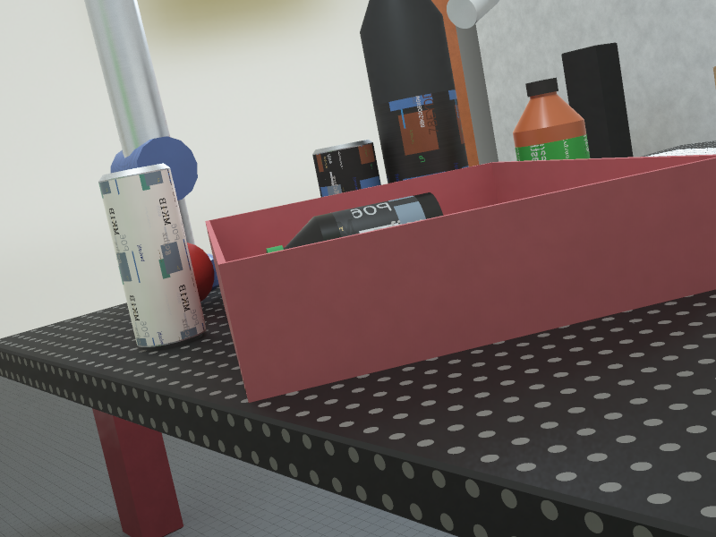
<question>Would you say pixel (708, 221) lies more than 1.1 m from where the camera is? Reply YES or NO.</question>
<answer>NO</answer>
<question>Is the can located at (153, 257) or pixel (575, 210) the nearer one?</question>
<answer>pixel (575, 210)</answer>
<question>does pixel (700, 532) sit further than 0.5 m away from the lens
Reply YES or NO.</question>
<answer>NO</answer>
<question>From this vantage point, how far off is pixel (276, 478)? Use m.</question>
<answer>2.401</answer>
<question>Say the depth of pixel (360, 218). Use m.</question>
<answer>0.689</answer>
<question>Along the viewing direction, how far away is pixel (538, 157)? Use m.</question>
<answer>0.811</answer>
